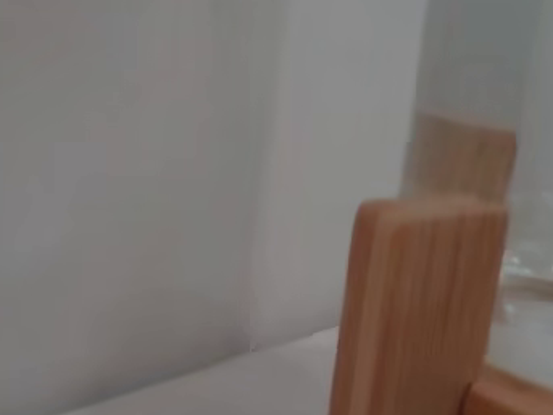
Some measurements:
Prompt: Identify whichever of pixel (2, 207) and pixel (274, 33) lies farther from the camera. Answer in a sentence.
Response: Pixel (274, 33) is the more distant one.

Prompt: From this vantage point, how far off is pixel (192, 25)? Tell me briefly.
Response: 40.4 centimeters.

Prompt: whats closer to the camera pixel (260, 368) or pixel (410, 46)
Tell me briefly.
Response: Pixel (260, 368), I think.

Prompt: Is the gap between the camera and pixel (189, 296) smaller than 20 centimeters? (yes/no)
Response: No.

